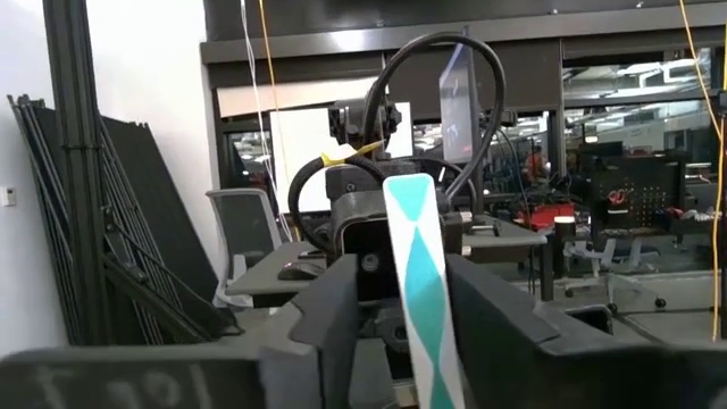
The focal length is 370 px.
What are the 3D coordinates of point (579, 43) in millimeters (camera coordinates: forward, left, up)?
(3237, -1862, 1424)

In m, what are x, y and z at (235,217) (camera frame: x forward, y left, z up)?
(2.061, 0.757, -0.077)

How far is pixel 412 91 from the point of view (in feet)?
10.658

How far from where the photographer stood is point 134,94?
300.6 centimetres

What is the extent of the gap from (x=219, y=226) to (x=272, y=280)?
1371mm

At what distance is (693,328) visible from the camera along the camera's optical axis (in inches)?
95.86

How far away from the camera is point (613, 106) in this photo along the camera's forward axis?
340.5 cm

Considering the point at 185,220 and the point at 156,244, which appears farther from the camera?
the point at 185,220

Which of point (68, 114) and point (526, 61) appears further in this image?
point (526, 61)

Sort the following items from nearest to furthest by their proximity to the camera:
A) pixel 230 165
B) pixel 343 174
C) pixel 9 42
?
pixel 343 174 → pixel 9 42 → pixel 230 165

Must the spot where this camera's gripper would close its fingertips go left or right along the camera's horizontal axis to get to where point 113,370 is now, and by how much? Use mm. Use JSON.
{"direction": "left", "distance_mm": 35}

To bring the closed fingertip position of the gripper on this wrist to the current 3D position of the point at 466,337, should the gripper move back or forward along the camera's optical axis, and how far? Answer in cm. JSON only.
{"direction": "back", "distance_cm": 2.2}

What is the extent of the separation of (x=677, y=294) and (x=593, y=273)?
58.5 centimetres

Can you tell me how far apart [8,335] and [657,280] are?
464.0 cm

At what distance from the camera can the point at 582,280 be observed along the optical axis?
3153 millimetres

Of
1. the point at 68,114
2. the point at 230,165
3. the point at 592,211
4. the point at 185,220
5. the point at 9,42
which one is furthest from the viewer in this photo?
the point at 230,165

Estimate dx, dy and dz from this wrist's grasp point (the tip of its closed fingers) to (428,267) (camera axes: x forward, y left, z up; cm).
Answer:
(-1.1, -0.5, 0.1)

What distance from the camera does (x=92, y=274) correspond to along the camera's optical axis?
1.518 ft

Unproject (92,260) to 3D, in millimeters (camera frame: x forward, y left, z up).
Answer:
(461, 353, -72)

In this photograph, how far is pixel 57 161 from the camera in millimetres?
2246

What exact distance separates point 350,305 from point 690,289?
12.620 ft

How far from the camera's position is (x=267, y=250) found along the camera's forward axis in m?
2.019

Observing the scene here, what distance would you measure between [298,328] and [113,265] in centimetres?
51.2

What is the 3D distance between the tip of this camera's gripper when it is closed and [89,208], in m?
0.506

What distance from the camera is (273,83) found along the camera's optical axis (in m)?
3.216

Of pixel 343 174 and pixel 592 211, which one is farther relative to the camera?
pixel 592 211

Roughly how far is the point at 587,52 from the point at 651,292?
2.101m
